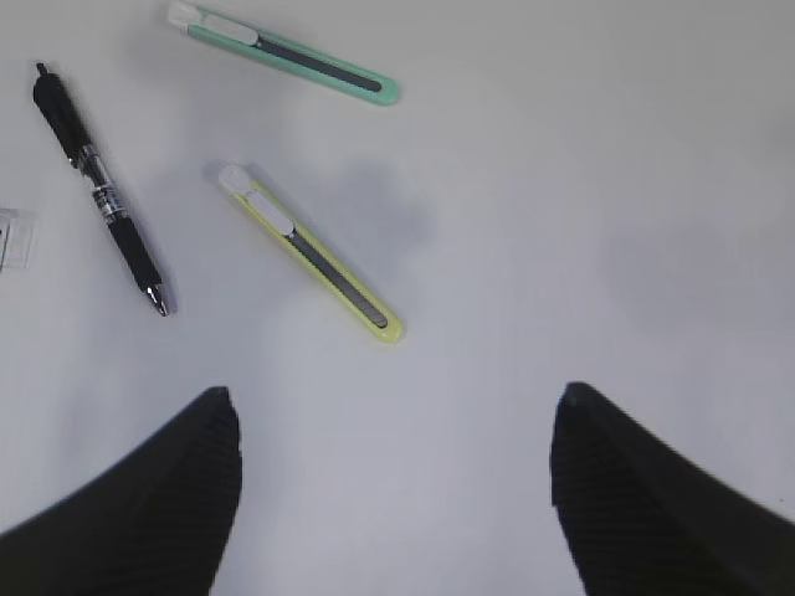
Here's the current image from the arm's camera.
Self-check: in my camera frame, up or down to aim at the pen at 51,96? Up.
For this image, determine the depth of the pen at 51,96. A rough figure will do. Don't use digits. Thirty-one centimetres.
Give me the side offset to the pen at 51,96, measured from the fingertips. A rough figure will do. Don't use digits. Seventeen centimetres left.
